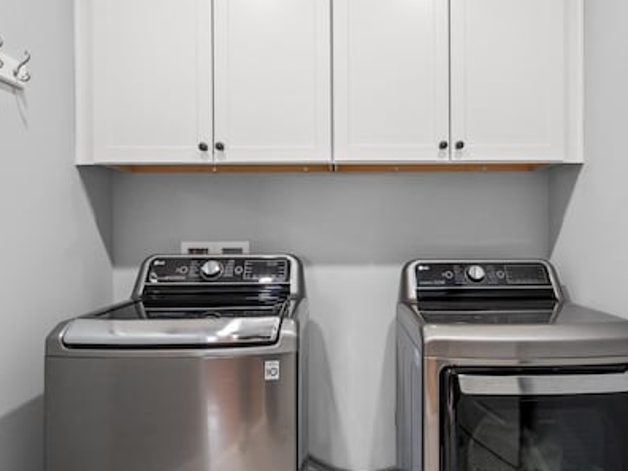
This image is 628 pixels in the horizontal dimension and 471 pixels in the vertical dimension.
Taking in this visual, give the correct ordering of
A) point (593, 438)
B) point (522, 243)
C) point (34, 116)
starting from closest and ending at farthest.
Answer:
point (593, 438)
point (34, 116)
point (522, 243)

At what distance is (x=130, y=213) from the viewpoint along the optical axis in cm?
234

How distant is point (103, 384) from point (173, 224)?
0.97 m

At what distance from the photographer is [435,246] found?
2.26m

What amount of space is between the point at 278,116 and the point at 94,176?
777 mm

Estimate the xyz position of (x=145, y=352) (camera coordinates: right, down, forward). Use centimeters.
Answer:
(-44, 31, 146)

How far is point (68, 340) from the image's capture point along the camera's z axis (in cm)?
149

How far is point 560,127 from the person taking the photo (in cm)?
190

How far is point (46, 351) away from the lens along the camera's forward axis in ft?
4.88

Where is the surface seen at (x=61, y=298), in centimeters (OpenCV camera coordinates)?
(-84, 21, 188)

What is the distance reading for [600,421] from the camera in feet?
4.62

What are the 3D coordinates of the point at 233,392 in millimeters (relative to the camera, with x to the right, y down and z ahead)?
(-208, 416, 1450)

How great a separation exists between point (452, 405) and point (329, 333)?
36.8 inches

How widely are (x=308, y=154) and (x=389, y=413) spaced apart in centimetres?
116

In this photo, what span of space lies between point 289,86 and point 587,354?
132 centimetres

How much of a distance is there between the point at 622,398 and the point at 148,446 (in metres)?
1.27

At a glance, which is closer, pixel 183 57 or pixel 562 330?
pixel 562 330

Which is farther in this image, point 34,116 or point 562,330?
point 34,116

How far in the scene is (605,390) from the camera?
1.39 meters

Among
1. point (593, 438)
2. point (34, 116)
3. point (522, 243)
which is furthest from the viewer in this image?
point (522, 243)

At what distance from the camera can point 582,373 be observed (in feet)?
4.58

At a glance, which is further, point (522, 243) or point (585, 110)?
point (522, 243)

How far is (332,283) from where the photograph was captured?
2291mm
